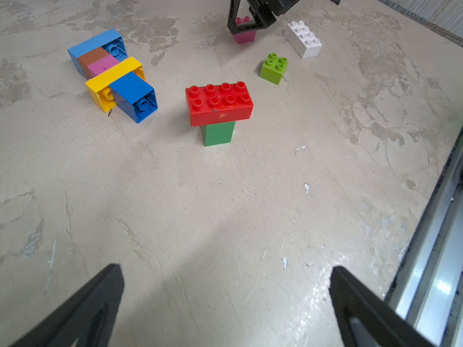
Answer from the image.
Depth-wise, along the approach, the blue brick located at (134, 93) lies in front of the fingers by 17.1 cm.
The side offset from the fingertips to the pink brick located at (108, 61) works out to 13.7 cm left.
With respect to the gripper tips, the lateral displacement of the blue brick located at (134, 93) is 10.0 cm left.
The distance separating the green brick located at (274, 66) from the fingertips is 27.0 cm.
The gripper's remaining advance to be level with the pink brick located at (108, 61) is 20.5 cm.
